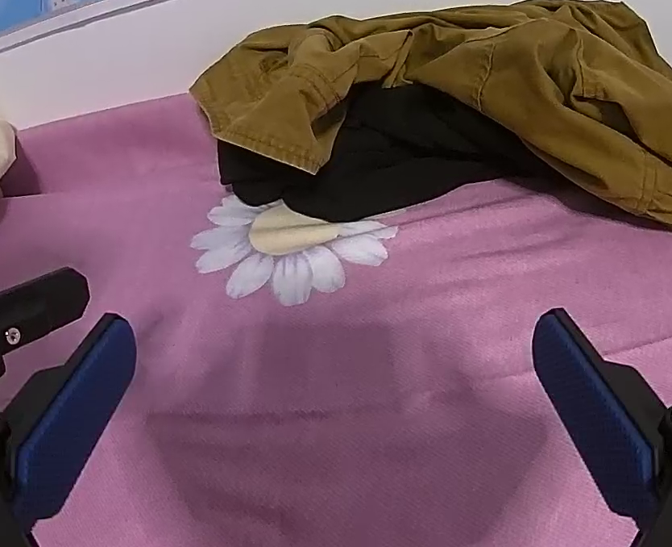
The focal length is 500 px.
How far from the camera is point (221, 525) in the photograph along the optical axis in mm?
189

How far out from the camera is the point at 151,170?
42.8 cm

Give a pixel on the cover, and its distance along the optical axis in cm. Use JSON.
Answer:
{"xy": [410, 465], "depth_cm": 19.7}

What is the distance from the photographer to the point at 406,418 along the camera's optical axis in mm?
214

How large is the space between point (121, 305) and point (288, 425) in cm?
14.2

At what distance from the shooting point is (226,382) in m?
0.244

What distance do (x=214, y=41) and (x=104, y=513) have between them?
395 millimetres

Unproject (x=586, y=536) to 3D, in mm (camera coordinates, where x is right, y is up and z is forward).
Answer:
(95, -107, 157)

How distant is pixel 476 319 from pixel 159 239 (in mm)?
222

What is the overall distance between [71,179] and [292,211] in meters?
0.280

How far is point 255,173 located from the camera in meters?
0.328

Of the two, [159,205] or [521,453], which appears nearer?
[521,453]

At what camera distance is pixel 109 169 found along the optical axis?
0.445 metres

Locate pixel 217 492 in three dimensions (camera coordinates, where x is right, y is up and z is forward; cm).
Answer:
(-5.1, -9.8, 20.1)

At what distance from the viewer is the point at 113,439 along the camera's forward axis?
226 millimetres

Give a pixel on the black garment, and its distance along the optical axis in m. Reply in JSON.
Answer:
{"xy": [370, 175], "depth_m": 0.319}

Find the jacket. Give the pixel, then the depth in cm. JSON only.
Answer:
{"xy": [531, 94], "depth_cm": 25.4}

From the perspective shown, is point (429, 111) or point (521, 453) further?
point (429, 111)

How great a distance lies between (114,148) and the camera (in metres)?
0.438
